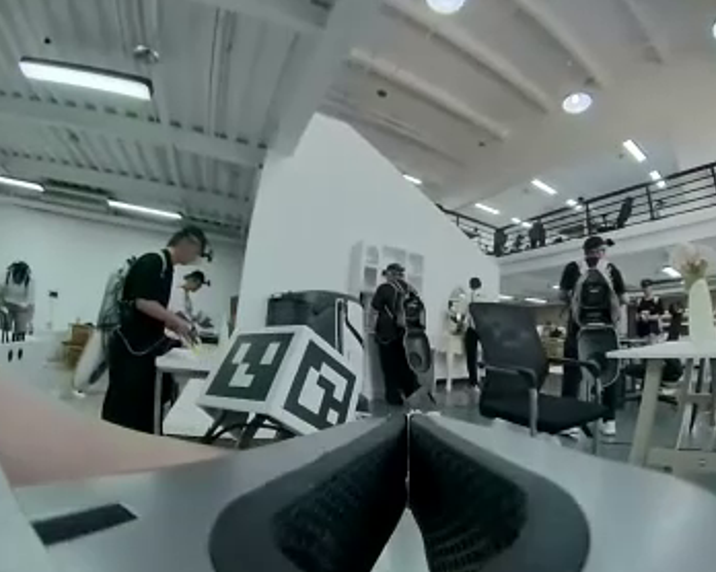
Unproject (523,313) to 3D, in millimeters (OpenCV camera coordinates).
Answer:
(1015, 184, 1738)

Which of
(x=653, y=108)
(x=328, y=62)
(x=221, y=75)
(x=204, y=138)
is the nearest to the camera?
(x=328, y=62)

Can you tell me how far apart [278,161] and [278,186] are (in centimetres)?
26.6

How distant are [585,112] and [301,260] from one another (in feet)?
21.291

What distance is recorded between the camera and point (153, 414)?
1767 mm

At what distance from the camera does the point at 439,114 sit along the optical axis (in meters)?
6.186

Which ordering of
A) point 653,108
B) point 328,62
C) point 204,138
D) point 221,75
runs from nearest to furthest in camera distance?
point 328,62, point 221,75, point 204,138, point 653,108

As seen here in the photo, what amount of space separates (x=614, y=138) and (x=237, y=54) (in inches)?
258.22

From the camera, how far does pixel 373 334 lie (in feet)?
11.583

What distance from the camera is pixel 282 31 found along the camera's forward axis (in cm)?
173.2

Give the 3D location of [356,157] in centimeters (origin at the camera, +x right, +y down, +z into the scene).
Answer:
(-4.9, -177.2, 410.2)

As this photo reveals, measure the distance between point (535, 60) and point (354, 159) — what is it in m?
4.218

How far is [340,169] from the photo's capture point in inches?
151.96

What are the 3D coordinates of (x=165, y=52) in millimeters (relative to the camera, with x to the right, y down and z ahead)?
(-1566, -1744, 1910)

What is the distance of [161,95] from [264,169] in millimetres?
1187

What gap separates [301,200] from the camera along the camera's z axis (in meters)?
3.373

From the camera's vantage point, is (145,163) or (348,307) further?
(145,163)

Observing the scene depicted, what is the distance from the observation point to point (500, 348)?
1.524 meters

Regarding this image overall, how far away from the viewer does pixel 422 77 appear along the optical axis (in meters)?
5.394

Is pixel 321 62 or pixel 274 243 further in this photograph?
pixel 274 243

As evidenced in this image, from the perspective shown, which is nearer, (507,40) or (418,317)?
(418,317)

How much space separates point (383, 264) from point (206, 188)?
2.879 m

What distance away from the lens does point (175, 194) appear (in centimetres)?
425.9
